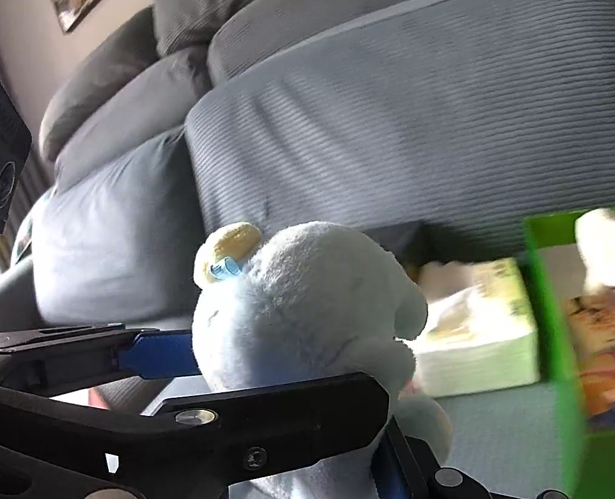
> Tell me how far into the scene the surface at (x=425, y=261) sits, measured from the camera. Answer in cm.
The depth of the surface at (x=425, y=261) is 35.5 cm.
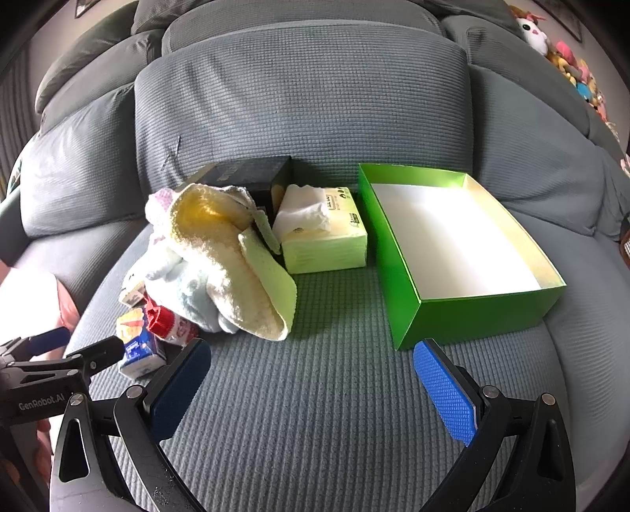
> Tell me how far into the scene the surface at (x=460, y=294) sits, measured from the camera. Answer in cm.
The depth of the surface at (x=460, y=294) is 23.2 cm.
